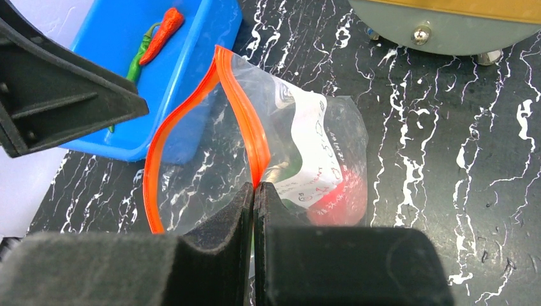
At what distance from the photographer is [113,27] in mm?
573

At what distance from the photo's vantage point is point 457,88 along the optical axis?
36.4cm

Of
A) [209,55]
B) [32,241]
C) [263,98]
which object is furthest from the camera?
[209,55]

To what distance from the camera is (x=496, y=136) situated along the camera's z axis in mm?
328

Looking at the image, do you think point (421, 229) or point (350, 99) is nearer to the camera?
point (421, 229)

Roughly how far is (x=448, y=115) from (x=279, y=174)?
309 millimetres

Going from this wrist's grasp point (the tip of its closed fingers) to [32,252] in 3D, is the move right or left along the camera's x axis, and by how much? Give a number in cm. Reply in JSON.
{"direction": "left", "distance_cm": 2.0}

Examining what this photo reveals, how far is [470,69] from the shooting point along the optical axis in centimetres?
36.6

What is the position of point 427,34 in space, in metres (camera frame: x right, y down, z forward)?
(0.193, -0.150, 0.338)

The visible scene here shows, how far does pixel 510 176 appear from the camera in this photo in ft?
1.02

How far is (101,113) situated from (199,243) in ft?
0.54

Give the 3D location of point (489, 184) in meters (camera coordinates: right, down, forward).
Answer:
(0.251, 0.033, 0.315)

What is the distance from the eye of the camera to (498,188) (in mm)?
311

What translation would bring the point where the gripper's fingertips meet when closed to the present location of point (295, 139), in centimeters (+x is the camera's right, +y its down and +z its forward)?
(2.3, -2.7, 2.2)

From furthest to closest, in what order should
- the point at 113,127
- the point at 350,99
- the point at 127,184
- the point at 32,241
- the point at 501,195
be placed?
the point at 113,127 > the point at 127,184 > the point at 350,99 > the point at 501,195 > the point at 32,241

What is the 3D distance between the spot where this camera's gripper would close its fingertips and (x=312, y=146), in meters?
0.05

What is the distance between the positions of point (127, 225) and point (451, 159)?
1.686 ft

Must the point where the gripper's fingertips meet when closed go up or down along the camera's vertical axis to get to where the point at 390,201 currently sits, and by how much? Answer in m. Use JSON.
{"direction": "down", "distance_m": 0.040}

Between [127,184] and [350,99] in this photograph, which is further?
[127,184]

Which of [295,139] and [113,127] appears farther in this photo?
[113,127]

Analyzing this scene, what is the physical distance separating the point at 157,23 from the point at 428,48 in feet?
1.90

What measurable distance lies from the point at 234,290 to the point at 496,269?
1.106 feet

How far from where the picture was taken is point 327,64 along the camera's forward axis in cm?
45.1

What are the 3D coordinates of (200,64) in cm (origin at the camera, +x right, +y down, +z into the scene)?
(-11.2, -14.5, 43.9)

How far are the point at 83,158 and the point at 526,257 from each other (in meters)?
0.75

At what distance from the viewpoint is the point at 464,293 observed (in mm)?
290

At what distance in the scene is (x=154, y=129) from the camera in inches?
14.36
